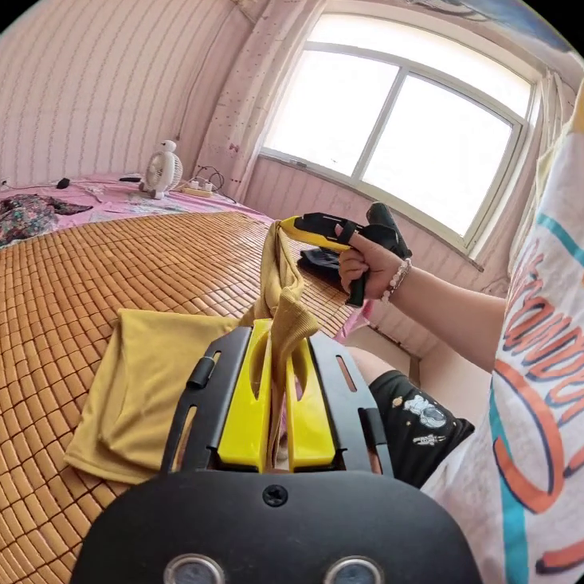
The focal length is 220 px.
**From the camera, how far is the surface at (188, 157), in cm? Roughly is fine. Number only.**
192

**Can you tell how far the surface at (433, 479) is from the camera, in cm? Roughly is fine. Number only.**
18

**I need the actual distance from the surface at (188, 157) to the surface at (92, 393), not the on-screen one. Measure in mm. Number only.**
2394

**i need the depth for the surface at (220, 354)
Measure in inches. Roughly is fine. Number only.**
4

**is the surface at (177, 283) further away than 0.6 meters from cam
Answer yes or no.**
no

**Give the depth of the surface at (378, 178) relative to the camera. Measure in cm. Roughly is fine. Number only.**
162

